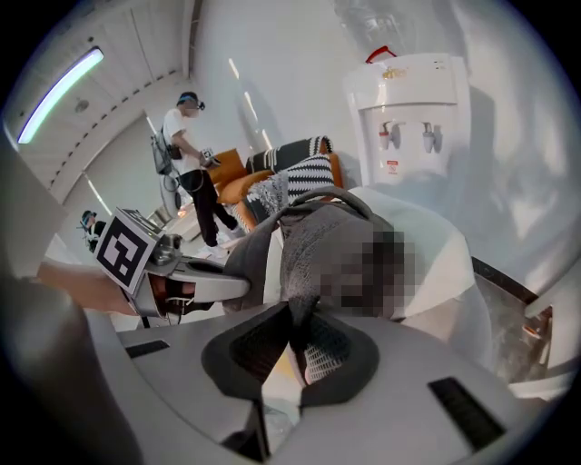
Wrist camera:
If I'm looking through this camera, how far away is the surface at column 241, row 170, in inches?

60.3

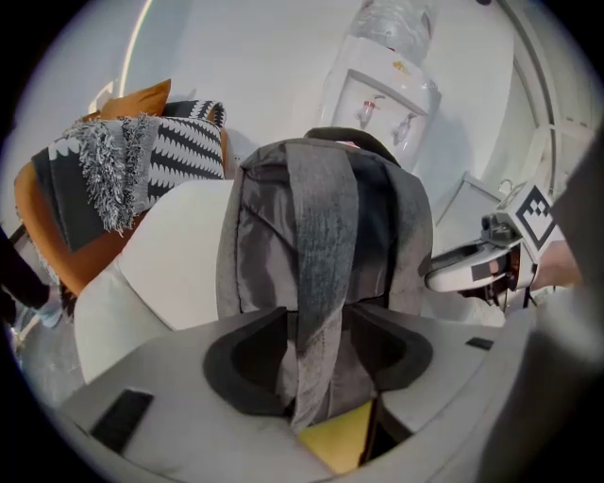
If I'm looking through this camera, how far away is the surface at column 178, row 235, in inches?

6.1

